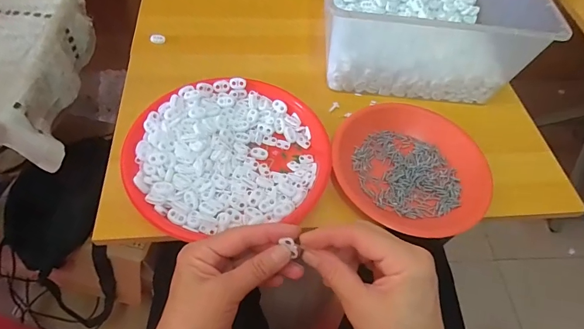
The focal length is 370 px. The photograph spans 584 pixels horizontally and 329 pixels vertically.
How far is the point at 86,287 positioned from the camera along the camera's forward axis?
76.6cm

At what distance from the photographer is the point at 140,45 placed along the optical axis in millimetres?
551

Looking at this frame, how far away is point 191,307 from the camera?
0.253 m

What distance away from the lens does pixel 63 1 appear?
1.925 feet

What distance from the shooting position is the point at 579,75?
46.57 inches

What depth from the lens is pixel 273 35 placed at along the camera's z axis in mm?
646

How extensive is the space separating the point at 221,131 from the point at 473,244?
2.609 feet

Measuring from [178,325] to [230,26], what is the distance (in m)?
0.513

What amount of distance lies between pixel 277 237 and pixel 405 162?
25.5cm

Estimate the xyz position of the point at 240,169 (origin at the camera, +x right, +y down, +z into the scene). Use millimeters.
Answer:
(-61, 6, 443)

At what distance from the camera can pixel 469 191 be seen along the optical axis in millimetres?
456

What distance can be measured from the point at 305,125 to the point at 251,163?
92mm

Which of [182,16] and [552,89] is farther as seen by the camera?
[552,89]

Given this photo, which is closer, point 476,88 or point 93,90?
point 476,88

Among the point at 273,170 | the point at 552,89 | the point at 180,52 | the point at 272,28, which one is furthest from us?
the point at 552,89

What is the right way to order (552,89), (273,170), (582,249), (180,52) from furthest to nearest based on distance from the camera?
1. (552,89)
2. (582,249)
3. (180,52)
4. (273,170)

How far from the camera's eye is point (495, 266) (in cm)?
93.9

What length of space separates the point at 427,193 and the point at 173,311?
1.064 feet

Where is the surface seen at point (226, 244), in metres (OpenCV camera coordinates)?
(-0.050, 0.061, 0.283)

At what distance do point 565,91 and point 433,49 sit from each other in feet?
3.185

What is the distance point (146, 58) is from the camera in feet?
1.792

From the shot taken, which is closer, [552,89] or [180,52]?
[180,52]

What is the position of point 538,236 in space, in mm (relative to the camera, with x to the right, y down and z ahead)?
(651, 191, 979)
